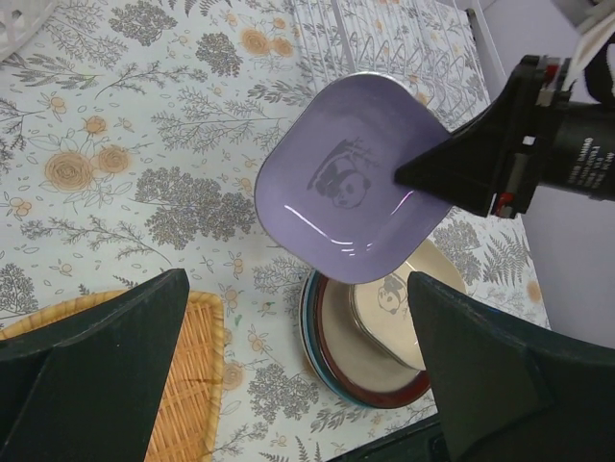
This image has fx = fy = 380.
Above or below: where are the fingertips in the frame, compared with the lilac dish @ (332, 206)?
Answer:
Below
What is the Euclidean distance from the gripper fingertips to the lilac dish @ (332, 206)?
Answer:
About 18.4 cm
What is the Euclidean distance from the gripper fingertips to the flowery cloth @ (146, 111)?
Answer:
About 34.1 cm
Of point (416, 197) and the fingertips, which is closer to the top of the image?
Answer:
Point (416, 197)
